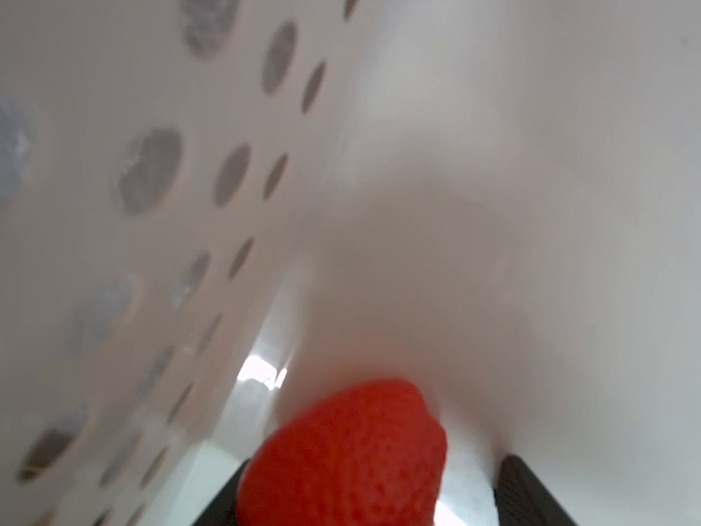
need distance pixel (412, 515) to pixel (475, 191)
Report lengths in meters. 0.063m.
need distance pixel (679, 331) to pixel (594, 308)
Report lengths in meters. 0.019m.
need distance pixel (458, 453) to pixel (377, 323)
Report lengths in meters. 0.037m.
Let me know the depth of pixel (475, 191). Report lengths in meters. 0.082m.
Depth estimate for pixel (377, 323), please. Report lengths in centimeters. 9.1cm.
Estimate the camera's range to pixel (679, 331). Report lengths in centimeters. 8.1cm.
